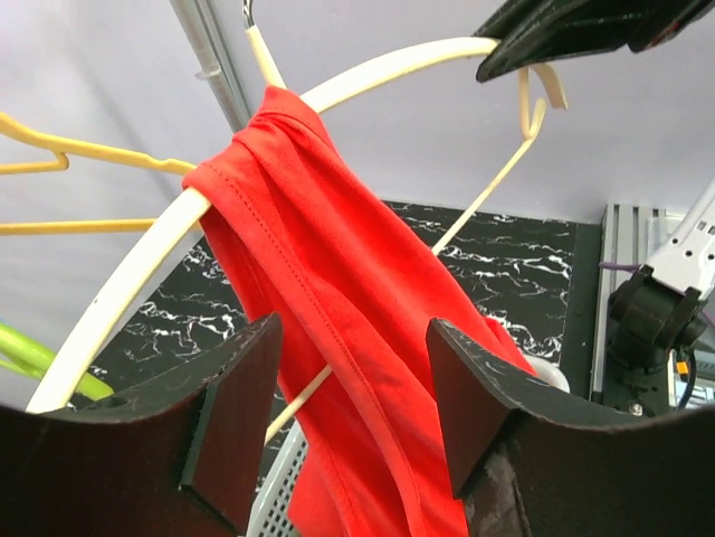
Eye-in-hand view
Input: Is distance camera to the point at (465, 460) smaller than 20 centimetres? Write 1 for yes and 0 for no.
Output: 1
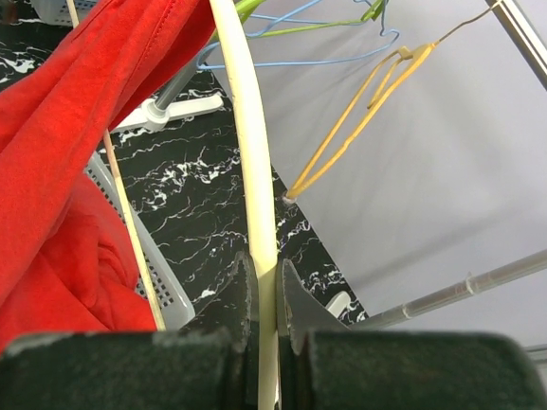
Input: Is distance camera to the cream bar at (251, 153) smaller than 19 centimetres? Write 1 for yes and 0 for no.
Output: 1
